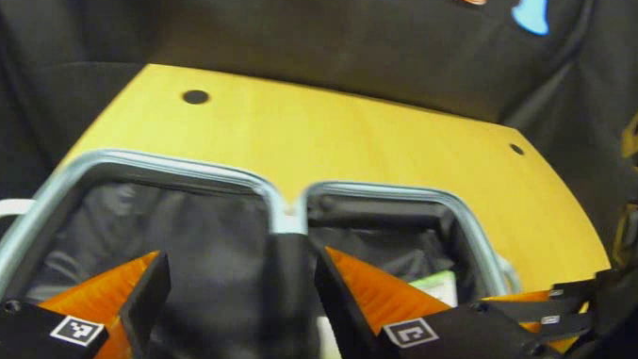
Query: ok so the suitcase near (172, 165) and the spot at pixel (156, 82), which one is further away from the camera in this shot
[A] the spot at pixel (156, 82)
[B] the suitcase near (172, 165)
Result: [A] the spot at pixel (156, 82)
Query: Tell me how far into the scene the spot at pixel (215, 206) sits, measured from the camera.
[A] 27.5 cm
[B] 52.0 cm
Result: [A] 27.5 cm
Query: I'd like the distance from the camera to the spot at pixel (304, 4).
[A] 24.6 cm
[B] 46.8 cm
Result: [B] 46.8 cm
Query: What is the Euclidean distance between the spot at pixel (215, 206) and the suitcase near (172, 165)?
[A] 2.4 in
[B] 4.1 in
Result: [A] 2.4 in
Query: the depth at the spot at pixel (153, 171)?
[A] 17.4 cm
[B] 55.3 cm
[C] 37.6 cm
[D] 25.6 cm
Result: [D] 25.6 cm
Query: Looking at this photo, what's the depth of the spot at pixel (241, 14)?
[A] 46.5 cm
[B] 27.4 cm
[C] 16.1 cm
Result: [A] 46.5 cm
